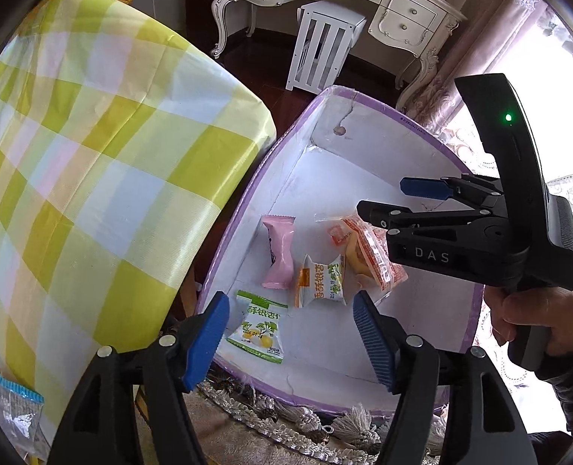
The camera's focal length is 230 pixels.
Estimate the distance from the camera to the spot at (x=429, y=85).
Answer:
78.7 cm
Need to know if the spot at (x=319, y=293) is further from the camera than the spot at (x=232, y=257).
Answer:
yes
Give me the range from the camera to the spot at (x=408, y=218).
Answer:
13.1 cm
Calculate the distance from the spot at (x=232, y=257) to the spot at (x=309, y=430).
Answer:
15.1 cm
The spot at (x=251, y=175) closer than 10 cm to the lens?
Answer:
no
